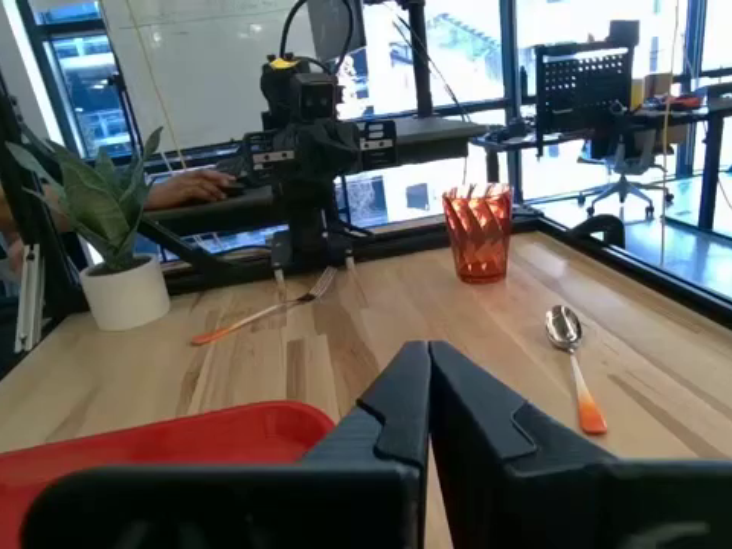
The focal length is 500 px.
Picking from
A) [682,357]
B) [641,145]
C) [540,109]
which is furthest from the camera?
[641,145]

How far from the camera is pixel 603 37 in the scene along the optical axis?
2327 millimetres

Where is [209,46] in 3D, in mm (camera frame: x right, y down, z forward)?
(-973, -1425, 3120)

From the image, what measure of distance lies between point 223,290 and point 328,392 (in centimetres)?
34.4

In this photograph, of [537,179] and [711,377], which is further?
[537,179]

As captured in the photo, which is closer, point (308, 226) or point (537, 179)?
point (308, 226)

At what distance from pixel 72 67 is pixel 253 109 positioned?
120.8cm

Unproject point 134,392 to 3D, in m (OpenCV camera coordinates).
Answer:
(-0.226, 0.116, 0.492)

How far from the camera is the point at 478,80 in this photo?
3514mm

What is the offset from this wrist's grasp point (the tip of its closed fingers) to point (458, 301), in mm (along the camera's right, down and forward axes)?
(95, 13, 476)

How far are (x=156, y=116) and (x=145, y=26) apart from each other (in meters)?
0.53

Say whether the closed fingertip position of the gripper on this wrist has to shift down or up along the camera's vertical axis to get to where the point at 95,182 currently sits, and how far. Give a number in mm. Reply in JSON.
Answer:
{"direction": "up", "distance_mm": 128}

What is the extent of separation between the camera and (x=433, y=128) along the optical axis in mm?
1176

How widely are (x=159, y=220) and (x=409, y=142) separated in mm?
556

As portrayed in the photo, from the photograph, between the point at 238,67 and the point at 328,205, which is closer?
the point at 328,205

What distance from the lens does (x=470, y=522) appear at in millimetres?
71

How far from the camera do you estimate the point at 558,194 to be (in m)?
3.51

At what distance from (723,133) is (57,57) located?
4.22m

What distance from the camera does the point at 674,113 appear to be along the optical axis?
2.57m

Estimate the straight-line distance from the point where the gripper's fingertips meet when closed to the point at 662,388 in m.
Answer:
0.35

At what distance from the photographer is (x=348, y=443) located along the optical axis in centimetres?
6.2

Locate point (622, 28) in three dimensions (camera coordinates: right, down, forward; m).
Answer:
(1.191, -1.142, 2.233)

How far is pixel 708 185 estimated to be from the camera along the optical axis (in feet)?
10.10

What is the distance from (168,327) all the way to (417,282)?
321 millimetres

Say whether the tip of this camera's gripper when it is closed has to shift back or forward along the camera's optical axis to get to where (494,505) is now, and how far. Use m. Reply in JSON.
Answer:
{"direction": "back", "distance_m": 0.048}

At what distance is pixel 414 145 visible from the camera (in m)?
1.10

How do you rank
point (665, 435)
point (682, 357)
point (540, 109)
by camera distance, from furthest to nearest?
1. point (540, 109)
2. point (682, 357)
3. point (665, 435)
